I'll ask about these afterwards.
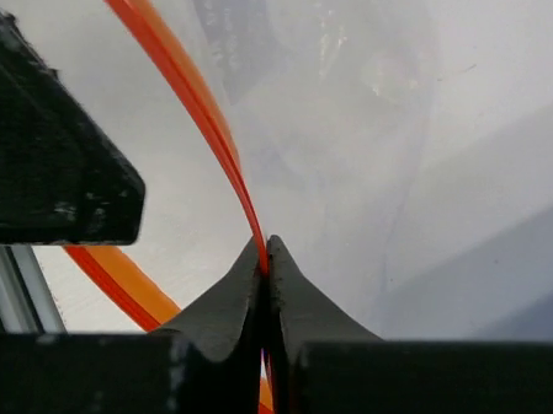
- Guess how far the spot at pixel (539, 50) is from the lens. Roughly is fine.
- 0.33m.
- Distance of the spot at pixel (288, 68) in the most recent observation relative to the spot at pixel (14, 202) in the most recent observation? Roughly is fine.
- 0.29m.
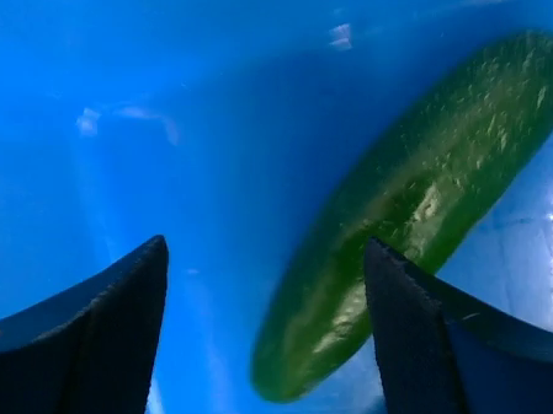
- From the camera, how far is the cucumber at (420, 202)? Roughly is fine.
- 0.17m.
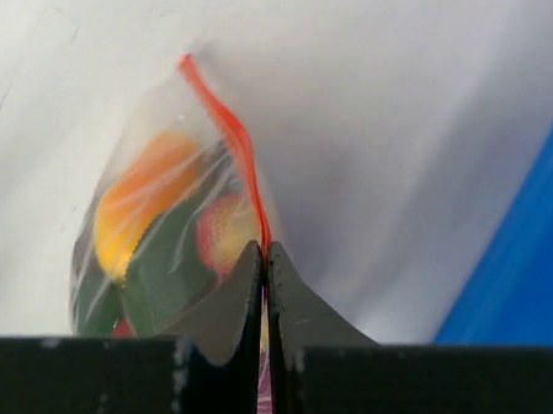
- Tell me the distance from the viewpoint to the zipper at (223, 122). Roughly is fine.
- 0.36m.
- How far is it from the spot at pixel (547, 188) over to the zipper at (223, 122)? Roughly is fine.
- 0.22m.
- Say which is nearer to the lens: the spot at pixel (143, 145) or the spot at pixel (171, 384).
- The spot at pixel (171, 384).
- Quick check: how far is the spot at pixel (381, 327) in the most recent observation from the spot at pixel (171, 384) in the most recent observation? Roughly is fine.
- 0.32m.
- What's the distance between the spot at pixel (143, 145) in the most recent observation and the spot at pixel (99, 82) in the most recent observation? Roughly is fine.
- 0.08m.
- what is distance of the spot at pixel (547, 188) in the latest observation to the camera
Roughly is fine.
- 0.30m.
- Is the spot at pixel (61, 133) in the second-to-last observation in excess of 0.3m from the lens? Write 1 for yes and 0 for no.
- 0
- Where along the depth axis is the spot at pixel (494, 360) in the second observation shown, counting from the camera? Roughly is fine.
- 0.07m.
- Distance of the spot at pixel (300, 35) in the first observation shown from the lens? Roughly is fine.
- 0.35m.
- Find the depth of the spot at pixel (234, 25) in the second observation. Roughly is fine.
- 0.19m.
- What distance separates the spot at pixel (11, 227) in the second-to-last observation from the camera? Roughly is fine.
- 0.19m.
